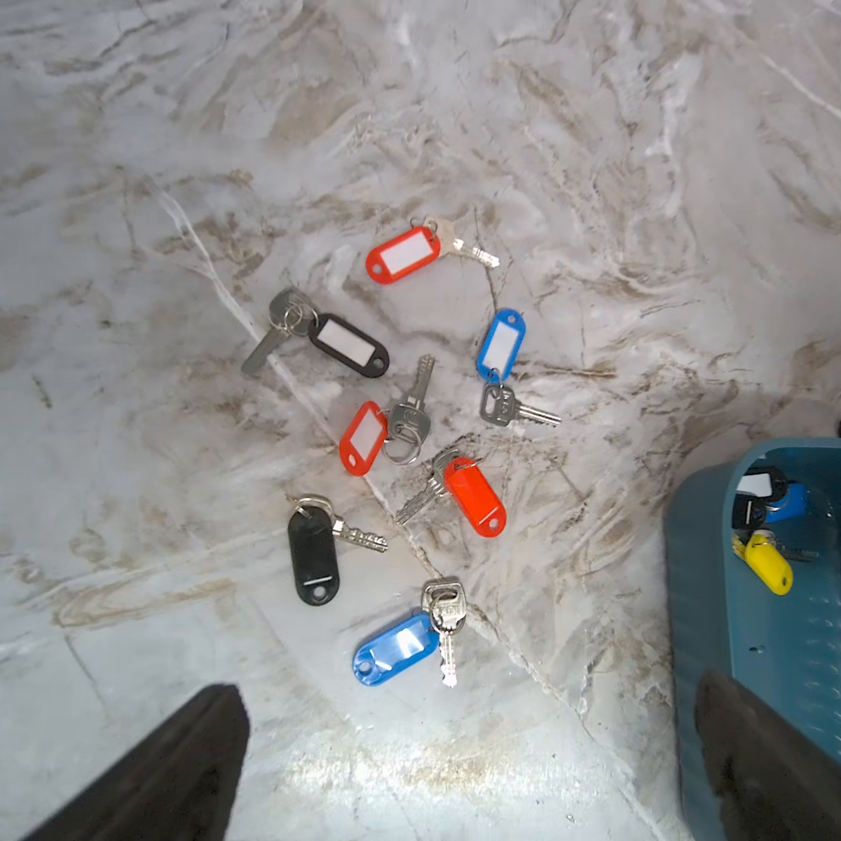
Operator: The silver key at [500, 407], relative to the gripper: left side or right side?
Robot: Right.
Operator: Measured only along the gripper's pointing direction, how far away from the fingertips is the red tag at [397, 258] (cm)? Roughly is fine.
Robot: 24cm.
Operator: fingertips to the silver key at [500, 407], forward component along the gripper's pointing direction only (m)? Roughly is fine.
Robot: 0.20m.
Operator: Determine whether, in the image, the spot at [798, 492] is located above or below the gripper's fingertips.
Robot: Above.
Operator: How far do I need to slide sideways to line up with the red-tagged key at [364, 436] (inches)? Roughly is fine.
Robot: Left by 2in.
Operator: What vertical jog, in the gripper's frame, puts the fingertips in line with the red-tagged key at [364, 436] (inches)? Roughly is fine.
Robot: Down by 1in.
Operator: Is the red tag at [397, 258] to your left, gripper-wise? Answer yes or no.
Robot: Yes.
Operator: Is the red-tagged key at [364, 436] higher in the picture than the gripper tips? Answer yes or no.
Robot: Yes.
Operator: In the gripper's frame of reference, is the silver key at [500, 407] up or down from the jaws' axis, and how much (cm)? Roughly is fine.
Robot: Down by 3cm.
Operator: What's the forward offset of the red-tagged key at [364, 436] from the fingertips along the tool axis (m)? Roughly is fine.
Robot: 0.16m.
